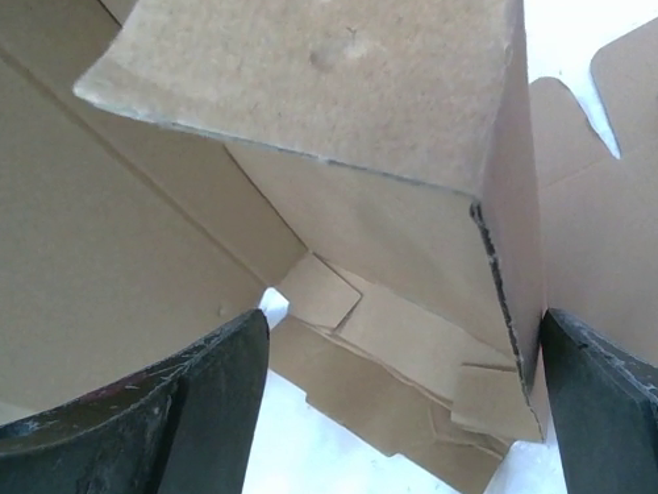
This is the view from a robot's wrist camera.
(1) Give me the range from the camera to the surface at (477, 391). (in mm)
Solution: about 235 millimeters
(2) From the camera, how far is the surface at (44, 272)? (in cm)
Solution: about 19.3 centimeters
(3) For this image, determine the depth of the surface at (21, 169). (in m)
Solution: about 0.176 meters
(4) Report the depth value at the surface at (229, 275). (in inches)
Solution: about 10.1 inches
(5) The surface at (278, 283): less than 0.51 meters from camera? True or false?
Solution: true
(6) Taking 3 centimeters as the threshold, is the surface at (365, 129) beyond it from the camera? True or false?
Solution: true
